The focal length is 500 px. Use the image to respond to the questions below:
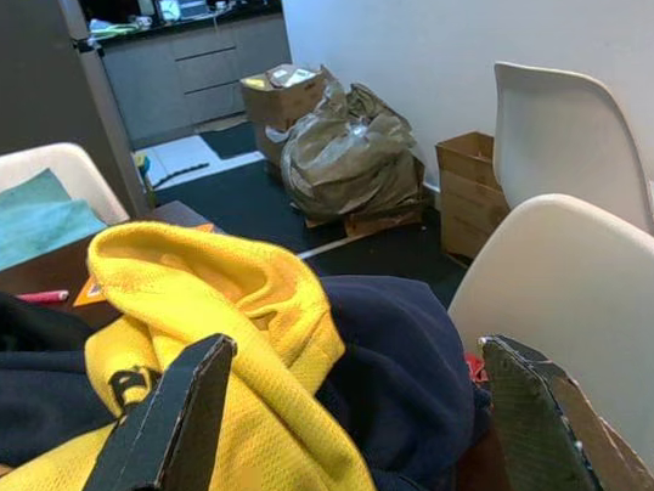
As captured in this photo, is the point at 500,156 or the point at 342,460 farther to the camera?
the point at 500,156

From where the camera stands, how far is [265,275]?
213 millimetres

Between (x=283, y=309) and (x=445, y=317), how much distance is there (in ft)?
0.417

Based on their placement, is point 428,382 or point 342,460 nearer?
point 342,460

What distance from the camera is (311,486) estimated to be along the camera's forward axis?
5.50 inches

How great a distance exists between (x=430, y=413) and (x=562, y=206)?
1.080ft

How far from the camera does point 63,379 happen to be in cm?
20.8

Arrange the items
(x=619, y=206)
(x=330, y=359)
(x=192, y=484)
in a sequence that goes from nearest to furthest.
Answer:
(x=192, y=484), (x=330, y=359), (x=619, y=206)

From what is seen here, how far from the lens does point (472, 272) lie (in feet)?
1.914

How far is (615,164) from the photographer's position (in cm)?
80.5

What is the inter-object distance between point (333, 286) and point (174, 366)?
183 mm

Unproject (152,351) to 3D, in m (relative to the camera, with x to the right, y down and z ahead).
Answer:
(-0.058, 0.035, 0.163)

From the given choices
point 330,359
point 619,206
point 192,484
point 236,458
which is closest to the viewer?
point 192,484

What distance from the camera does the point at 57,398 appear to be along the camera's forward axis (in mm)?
203

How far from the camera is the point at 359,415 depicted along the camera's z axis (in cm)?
23.1

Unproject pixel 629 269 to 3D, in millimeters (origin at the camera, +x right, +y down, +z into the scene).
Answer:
(245, 19, 405)

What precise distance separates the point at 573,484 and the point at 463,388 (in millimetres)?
181

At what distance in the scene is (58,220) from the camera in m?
0.862

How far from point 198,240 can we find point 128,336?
0.170ft

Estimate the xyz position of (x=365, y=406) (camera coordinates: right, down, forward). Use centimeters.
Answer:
(1.8, 7.6, 23.2)

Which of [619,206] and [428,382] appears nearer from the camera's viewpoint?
[428,382]

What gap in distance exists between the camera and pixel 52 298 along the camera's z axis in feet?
1.725

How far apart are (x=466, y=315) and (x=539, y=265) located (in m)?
0.131
